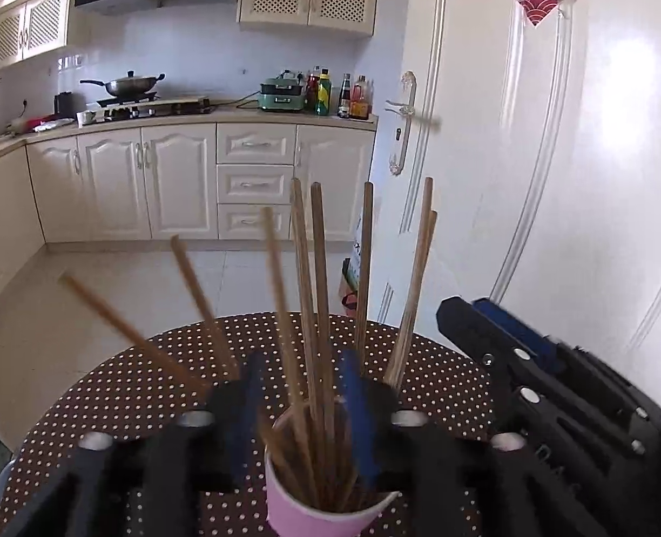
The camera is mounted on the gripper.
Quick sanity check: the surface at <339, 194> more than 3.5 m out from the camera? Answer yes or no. No.
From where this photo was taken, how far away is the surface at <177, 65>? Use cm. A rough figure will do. 153 cm.
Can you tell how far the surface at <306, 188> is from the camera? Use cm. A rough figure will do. The camera is 163 cm from the surface at <306, 188>.
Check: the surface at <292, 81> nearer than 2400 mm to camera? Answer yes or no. Yes.
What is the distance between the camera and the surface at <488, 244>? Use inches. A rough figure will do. Approximately 19 in.
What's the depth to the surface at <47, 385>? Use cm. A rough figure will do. Close to 83 cm.
